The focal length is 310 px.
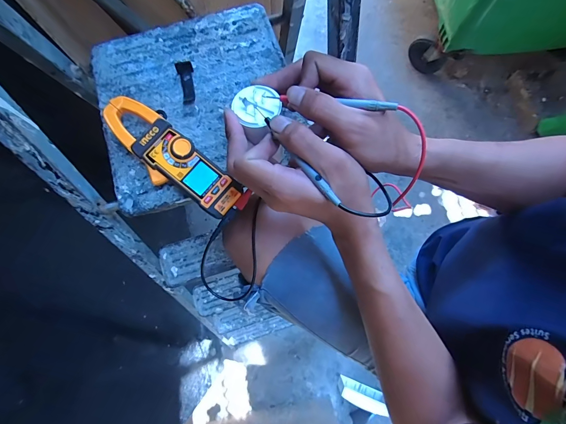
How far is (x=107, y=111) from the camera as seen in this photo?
0.362 metres

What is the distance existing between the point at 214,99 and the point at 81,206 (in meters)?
0.209

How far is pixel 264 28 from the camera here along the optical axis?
0.431 metres

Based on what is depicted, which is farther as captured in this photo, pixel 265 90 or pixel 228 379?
pixel 228 379

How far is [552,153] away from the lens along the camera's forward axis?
33.2cm

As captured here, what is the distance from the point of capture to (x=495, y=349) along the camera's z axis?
0.923 feet

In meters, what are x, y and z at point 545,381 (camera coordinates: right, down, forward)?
(0.178, 0.115, 0.208)

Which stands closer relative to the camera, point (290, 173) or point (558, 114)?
point (290, 173)

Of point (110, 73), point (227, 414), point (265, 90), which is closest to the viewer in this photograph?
point (265, 90)

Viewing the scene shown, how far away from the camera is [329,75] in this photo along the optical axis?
27.6cm

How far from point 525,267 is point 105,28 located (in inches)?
40.00

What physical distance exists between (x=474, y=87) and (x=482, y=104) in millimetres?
99

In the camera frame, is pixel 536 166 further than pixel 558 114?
No

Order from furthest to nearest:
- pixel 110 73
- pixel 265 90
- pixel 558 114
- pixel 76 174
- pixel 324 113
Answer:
1. pixel 558 114
2. pixel 110 73
3. pixel 76 174
4. pixel 265 90
5. pixel 324 113

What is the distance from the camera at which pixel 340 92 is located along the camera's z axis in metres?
0.282

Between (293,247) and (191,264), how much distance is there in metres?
0.257

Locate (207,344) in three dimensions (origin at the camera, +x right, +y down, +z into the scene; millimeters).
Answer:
(-274, 484, 1117)

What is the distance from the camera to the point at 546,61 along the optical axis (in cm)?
161.0

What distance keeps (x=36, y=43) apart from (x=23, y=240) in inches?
24.80

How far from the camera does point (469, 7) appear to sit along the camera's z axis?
114.9 centimetres

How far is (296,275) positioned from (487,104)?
168.2 cm

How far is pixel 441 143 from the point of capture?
0.314 m

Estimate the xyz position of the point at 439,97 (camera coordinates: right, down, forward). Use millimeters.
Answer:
(817, -596, 1596)
